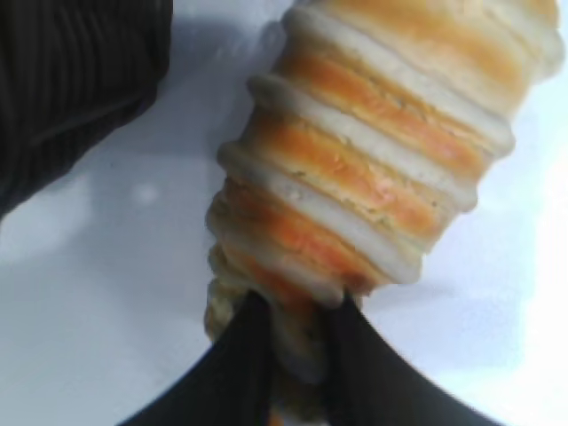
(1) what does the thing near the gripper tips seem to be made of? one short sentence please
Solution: it looks like it's made of baked dough, like bread or pastry.
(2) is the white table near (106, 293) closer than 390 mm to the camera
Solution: yep
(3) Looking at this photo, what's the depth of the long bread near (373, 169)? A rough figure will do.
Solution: Approximately 95 mm.
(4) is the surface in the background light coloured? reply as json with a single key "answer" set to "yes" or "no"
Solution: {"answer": "yes"}
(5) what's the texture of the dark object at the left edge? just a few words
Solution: ribbed, with ridges
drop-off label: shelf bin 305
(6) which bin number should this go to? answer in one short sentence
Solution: it should go to bin 305.
